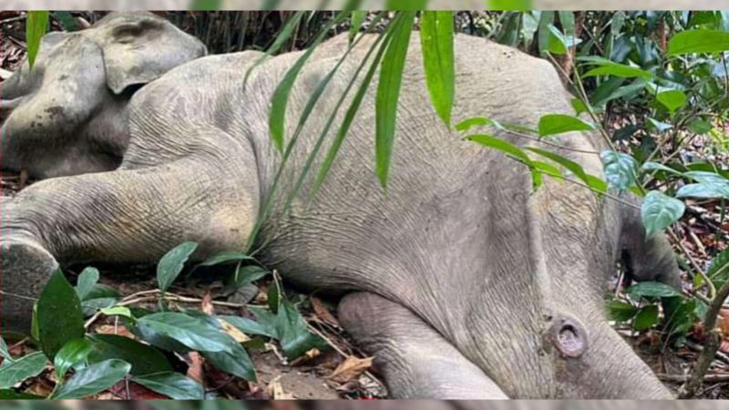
The camera sees the green leaf seen at 352,108 at a depth of 2.1 m.
